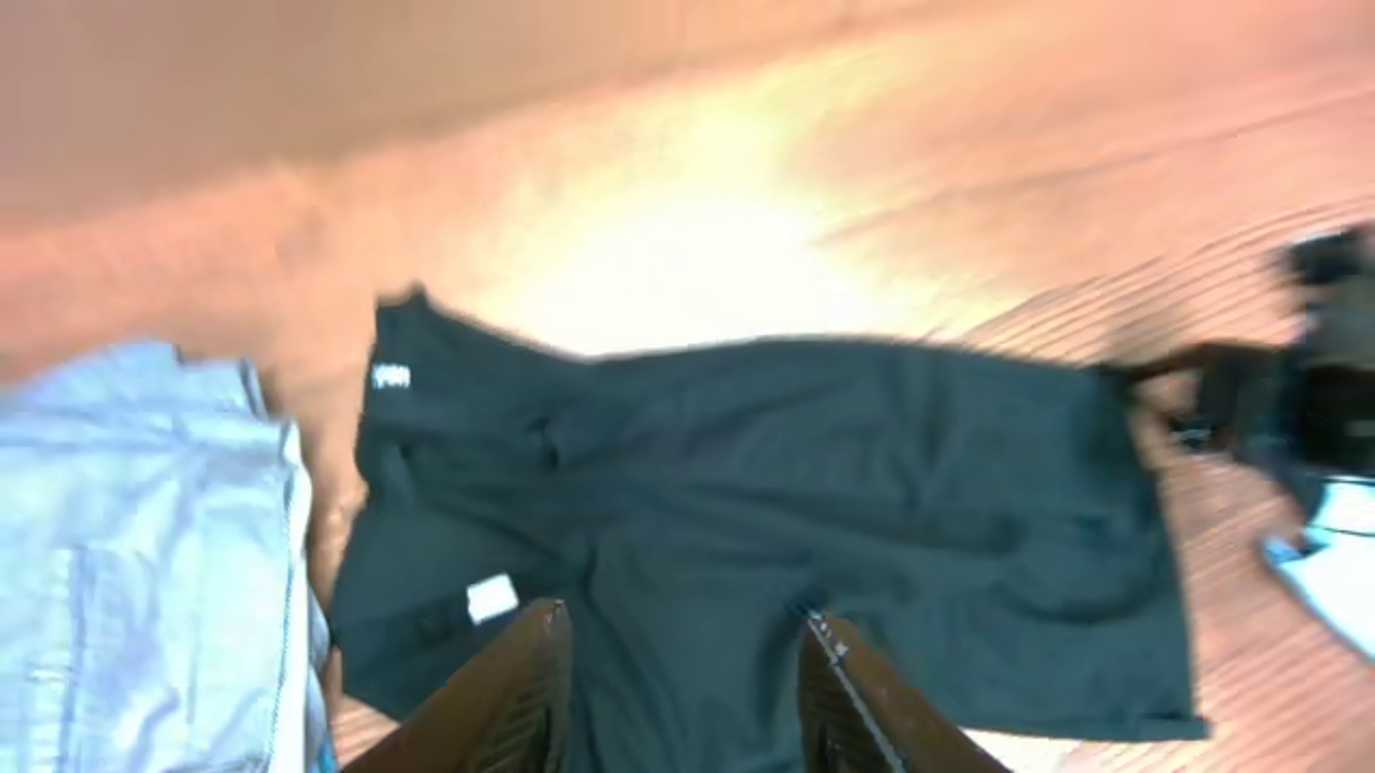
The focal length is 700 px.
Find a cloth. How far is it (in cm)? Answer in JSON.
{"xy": [695, 490], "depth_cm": 47.7}
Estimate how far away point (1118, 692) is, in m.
0.48
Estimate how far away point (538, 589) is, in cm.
45.3
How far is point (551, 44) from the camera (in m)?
0.47
